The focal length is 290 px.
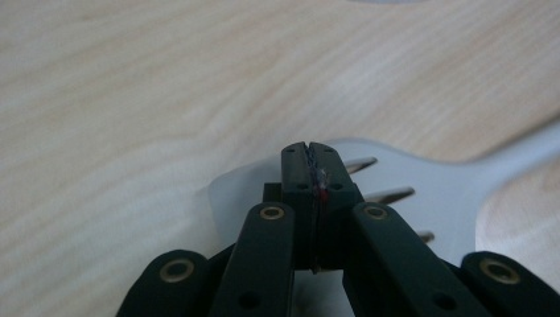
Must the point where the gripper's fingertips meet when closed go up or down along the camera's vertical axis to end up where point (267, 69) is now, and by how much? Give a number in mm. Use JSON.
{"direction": "up", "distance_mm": 57}

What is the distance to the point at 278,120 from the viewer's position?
0.480ft

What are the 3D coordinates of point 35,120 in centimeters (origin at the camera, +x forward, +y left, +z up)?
(14.8, 12.7, 2.0)

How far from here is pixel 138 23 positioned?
0.565 feet

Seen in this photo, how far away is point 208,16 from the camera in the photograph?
174mm

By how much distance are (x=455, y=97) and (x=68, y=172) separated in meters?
0.20

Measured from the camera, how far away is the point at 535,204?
0.425 feet

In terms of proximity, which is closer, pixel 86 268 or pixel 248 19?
pixel 86 268

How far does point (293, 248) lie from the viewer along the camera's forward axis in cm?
6.4

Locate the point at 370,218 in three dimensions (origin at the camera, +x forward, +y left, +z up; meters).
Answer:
(0.070, -0.022, -0.015)

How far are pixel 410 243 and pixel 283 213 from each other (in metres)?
0.03

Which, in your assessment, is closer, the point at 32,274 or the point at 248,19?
the point at 32,274

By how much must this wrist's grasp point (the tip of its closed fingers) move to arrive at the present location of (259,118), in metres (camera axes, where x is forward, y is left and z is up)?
(0.034, 0.020, 0.028)

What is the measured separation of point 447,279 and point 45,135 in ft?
0.59

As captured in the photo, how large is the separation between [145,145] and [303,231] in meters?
0.10

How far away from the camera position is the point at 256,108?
149 millimetres

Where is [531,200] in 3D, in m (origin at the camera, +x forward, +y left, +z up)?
(0.130, -0.115, -0.019)

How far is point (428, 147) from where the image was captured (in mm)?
140

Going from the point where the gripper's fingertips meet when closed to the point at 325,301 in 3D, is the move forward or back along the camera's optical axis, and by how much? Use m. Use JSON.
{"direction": "back", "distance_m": 0.018}

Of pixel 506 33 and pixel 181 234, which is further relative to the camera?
pixel 506 33

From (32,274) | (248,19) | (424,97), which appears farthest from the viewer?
(248,19)

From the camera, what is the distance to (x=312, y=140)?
0.14 metres

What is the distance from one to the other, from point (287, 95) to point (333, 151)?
0.203 ft

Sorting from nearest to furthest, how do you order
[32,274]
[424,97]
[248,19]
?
[32,274] < [424,97] < [248,19]

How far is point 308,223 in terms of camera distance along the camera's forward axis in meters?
0.08

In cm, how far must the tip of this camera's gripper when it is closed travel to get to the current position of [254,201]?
2.4

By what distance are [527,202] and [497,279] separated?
10.3 cm
